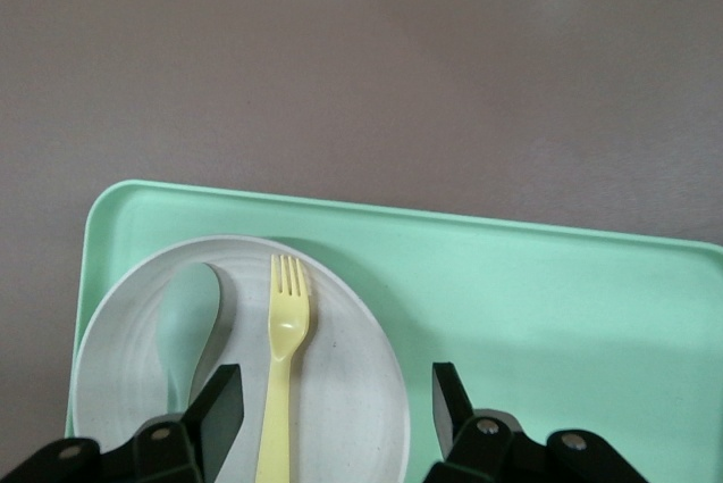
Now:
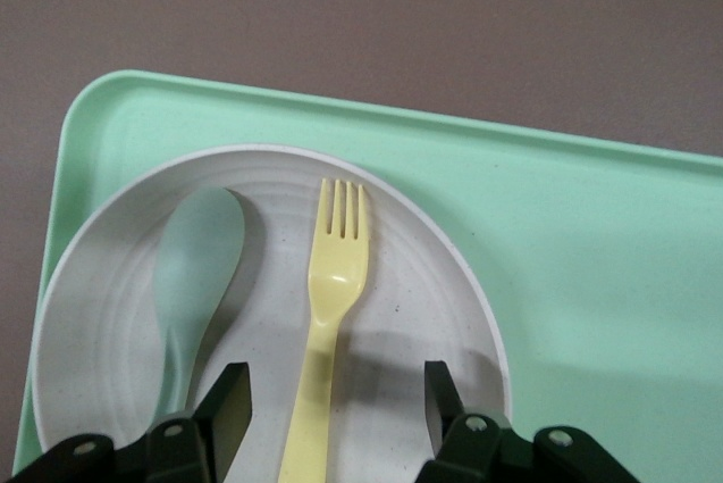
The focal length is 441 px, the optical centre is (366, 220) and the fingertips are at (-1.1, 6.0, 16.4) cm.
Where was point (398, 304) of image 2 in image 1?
[335, 341]
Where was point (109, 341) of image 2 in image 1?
[127, 379]
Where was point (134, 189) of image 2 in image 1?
[139, 269]
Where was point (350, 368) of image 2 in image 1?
[303, 391]
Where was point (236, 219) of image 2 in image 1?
[213, 286]
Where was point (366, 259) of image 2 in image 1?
[307, 310]
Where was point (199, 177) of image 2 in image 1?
[185, 257]
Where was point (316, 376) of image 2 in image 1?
[277, 396]
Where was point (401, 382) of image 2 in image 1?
[341, 399]
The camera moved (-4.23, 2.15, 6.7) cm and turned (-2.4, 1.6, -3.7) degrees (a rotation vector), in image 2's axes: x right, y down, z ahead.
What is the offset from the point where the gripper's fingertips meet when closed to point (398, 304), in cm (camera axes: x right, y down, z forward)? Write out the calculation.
In image 1: (335, 341)
Lens distortion: small
Corrected for the turn = (335, 341) rotated by (2.4, -1.6, 3.7) degrees = (316, 319)
Disparity in x = 316 - 398 = -82 px
Pixels from centre = 316 - 366 = -50 px
Depth = (focal length · move right - pixels from centre · move ahead) / disparity = (441 · (-4.23) - (-50) · 6.7) / (-82) = (-1865.43 - (-335)) / (-82) = -1530.43 / (-82) = 18.7 cm
Right of the camera = (x - centre x) · depth / focal length = (398 - 366) · 18.7 / 441 = 1.4 cm
Down from the camera = (y - centre y) · depth / focal length = (304 - 220) · 18.7 / 441 = 3.6 cm
Offset = (right, down, depth) - fingertips = (1.4, 3.6, 18.7) - (-1.1, 6.0, 16.4) = (2.5, -2.4, 2.3) cm
Would the fingertips close on that exact spot? no
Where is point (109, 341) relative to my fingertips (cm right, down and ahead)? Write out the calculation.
In image 1: (127, 379)
Lens distortion: small
Corrected for the turn = (127, 379) rotated by (2.4, -1.6, 3.7) degrees = (105, 345)
Disparity in x = 105 - 109 = -4 px, too small to triangulate
Estimated depth ≈ 19.6 cm
Right of the camera = (x - centre x) · depth / focal length = (109 - 366) · 19.6 / 441 = -11.4 cm
Down from the camera = (y - centre y) · depth / focal length = (341 - 220) · 19.6 / 441 = 5.4 cm
Offset = (right, down, depth) - fingertips = (-11.4, 5.4, 19.6) - (-1.1, 6.0, 16.4) = (-10.3, -0.6, 3.2) cm
Would the fingertips close on that exact spot? no
